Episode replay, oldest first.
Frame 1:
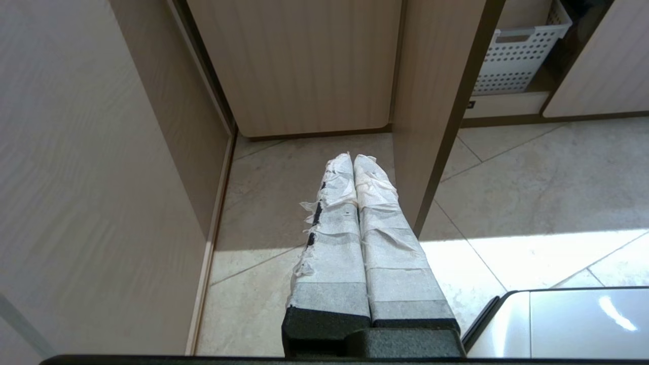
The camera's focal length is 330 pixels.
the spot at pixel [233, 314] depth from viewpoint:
72 centimeters
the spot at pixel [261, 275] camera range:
76 centimeters
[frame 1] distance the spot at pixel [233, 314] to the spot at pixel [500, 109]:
87 centimeters
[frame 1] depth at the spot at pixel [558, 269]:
71 centimeters
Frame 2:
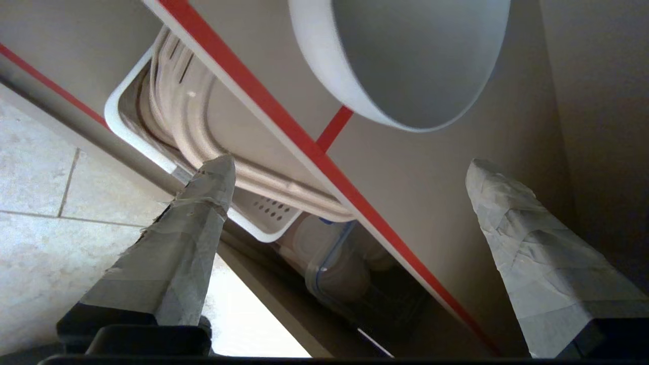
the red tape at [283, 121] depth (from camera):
17 centimeters
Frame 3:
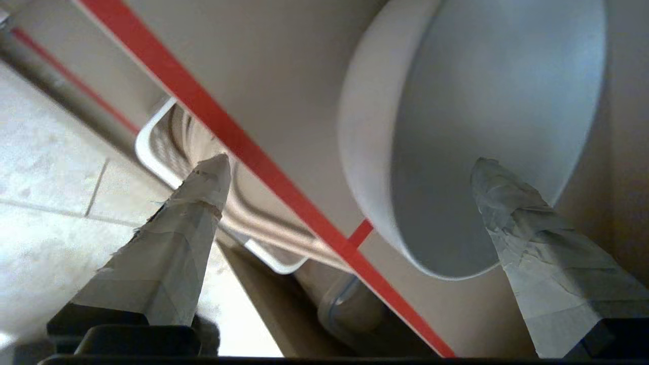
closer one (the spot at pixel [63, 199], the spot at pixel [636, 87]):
The spot at pixel [636, 87]
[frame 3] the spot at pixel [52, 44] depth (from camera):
39 centimeters
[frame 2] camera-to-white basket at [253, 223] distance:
43 centimeters
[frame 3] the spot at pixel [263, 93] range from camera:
12 centimeters
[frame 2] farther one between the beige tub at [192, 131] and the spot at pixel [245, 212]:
The spot at pixel [245, 212]
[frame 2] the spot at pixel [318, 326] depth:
40 centimeters
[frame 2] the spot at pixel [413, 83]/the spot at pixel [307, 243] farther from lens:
The spot at pixel [307, 243]
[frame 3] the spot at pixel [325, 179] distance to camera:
15 centimeters
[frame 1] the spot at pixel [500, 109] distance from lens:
90 centimeters
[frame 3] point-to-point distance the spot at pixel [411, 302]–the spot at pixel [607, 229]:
34 centimeters
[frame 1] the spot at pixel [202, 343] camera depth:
69 centimeters
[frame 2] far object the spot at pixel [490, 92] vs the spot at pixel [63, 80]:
The spot at pixel [63, 80]
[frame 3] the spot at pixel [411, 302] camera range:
23 centimeters
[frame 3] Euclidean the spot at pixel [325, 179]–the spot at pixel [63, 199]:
55 centimeters
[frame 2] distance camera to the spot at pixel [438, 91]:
16 centimeters
